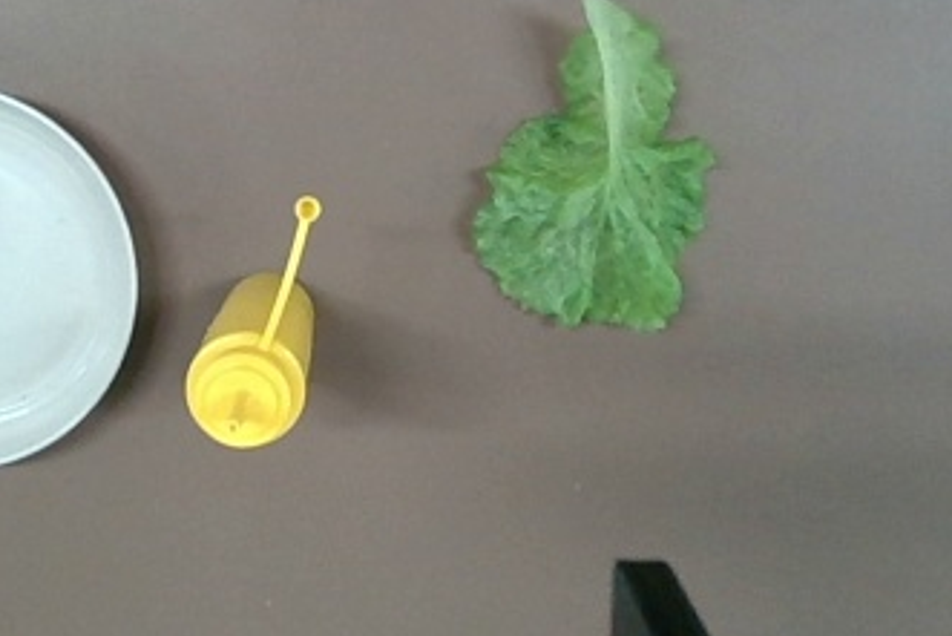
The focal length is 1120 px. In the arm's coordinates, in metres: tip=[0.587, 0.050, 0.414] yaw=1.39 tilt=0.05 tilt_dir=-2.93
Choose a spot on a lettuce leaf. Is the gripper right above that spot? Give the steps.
Lettuce leaf: pixel (588, 217)
Where the gripper would land: (356, 238)
Error right in the picture ≈ 0.117 m
Error up in the picture ≈ 0.012 m
Picture right, in the arm's axes = (cos(yaw), sin(yaw)) = (cos(1.39), sin(1.39)) = (0.180, 0.984)
Picture up, in the arm's axes = (-sin(yaw), cos(yaw)) = (-0.984, 0.180)
Move = error right * picture right + error up * picture up = 0.117 * (0.180, 0.984) + 0.012 * (-0.984, 0.180) = (0.009, 0.117) m
Goal = tip + move = (0.587, 0.050) + (0.009, 0.117) = (0.596, 0.167) m
Distance to move = sqrt(0.009^2 + 0.117^2) = 0.117 m
Lined up (within 0.02 m)? 0.117 >= 0.02, so no
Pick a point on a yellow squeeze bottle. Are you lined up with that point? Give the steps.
Yellow squeeze bottle: pixel (243, 389)
Where the gripper would land: (356, 238)
Error right in the picture ≈ -0.041 m
Error up in the picture ≈ -0.040 m
Picture right, in the arm's axes = (cos(yaw), sin(yaw)) = (cos(1.39), sin(1.39)) = (0.180, 0.984)
Picture up, in the arm's axes = (-sin(yaw), cos(yaw)) = (-0.984, 0.180)
Move = error right * picture right + error up * picture up = -0.041 * (0.180, 0.984) + (-0.040) * (-0.984, 0.180) = (0.032, -0.048) m
Goal = tip + move = (0.587, 0.050) + (0.032, -0.048) = (0.619, 0.002) m
Distance to move = sqrt(0.032^2 + (-0.048)^2) = 0.058 m
Lined up (within 0.02 m)? 0.058 >= 0.02, so no
